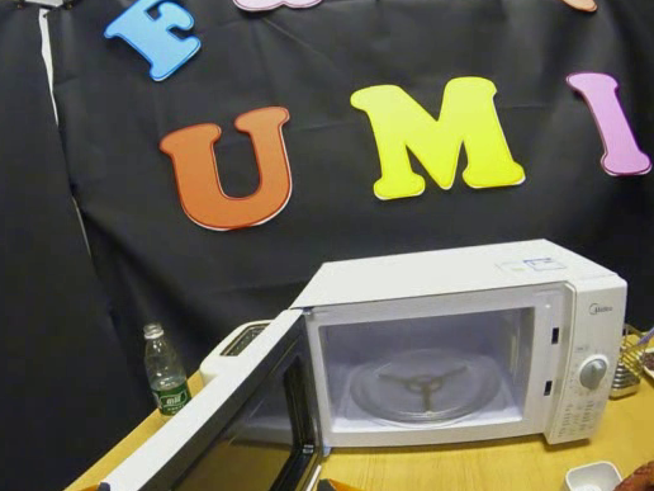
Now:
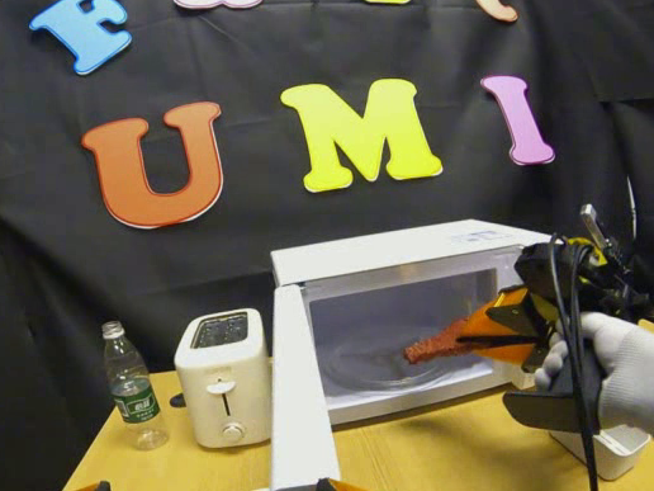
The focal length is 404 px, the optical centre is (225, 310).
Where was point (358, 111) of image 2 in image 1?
[432, 113]
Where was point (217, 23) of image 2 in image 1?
[281, 24]
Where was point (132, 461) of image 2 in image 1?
hidden
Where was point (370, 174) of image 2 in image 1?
[445, 182]
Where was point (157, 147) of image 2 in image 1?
[229, 152]
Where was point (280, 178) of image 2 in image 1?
[351, 184]
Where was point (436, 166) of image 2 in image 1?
[518, 175]
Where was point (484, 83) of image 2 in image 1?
[571, 80]
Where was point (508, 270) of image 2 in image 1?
[549, 310]
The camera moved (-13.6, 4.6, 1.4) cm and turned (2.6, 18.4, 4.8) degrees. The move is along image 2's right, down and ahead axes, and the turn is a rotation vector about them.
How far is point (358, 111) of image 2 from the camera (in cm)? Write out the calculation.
Same point in image 1: (432, 113)
Lens distortion: too large to triangulate
Estimated depth ≈ 76.9 cm
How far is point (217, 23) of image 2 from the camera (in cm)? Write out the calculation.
Same point in image 1: (281, 24)
Lens distortion: too large to triangulate
Estimated depth ≈ 70.2 cm
